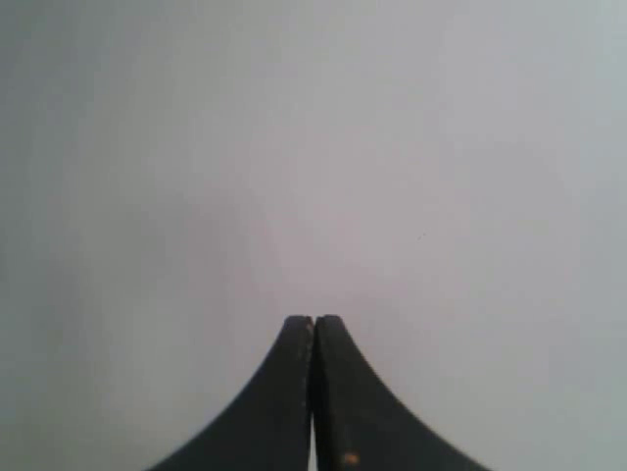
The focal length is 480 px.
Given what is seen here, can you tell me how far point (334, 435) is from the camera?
0.070m

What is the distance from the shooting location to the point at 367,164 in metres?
0.326

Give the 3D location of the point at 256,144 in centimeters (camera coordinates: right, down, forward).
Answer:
(-3.9, -5.0, 33.3)

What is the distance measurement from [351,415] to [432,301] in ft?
0.835

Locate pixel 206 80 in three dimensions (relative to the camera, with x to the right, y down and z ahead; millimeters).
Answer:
(-74, -95, 339)

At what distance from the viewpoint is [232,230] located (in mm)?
332

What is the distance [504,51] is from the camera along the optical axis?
322mm

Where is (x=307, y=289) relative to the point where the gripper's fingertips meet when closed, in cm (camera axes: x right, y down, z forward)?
(-0.3, 1.7, 20.5)

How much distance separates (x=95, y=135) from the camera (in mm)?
344

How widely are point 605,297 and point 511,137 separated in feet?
0.382

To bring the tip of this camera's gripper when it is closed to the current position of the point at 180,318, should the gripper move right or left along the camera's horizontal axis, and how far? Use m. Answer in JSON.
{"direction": "left", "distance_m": 0.090}

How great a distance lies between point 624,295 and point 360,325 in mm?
166

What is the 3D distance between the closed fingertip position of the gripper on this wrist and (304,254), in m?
0.206

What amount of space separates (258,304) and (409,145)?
148 mm

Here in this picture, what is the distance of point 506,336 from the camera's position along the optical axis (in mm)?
312

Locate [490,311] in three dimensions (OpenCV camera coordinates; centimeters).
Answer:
(11.5, 6.1, 31.3)

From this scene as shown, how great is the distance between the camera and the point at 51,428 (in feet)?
1.112

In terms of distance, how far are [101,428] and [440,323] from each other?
24.1cm

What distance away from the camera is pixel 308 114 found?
1.087 ft

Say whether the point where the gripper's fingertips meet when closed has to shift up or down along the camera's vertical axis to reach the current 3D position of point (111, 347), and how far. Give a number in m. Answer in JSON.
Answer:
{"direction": "down", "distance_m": 0.058}

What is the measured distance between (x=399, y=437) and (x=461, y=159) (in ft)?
0.897

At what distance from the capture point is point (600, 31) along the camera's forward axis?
313 mm
